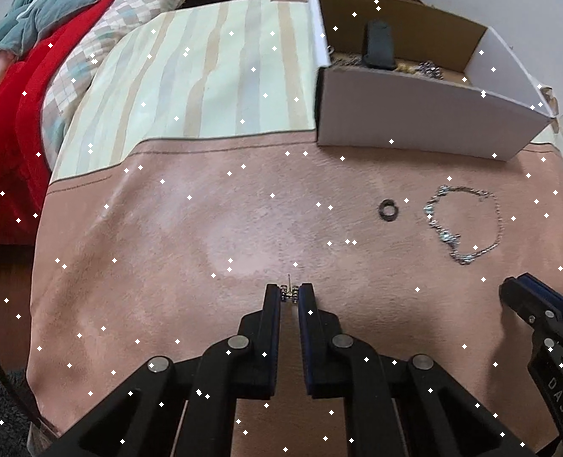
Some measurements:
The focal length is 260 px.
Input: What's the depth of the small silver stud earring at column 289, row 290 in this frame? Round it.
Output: 6 inches.
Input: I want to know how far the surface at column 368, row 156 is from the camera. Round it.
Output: I'd say 7 inches.
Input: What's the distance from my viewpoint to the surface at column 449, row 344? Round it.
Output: Maybe 5 inches.
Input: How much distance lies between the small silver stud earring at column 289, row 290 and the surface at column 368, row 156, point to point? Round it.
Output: That's roughly 4 inches.
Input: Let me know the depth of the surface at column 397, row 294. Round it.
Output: 6 inches or so.
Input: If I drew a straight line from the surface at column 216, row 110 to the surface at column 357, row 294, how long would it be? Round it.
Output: I get 7 inches.
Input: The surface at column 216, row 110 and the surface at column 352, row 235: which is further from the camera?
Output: The surface at column 216, row 110, by depth.
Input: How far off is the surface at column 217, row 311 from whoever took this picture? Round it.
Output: Looks like 6 inches.
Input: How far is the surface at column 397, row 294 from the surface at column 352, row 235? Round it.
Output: My estimate is 2 inches.
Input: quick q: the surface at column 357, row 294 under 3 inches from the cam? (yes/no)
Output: No.
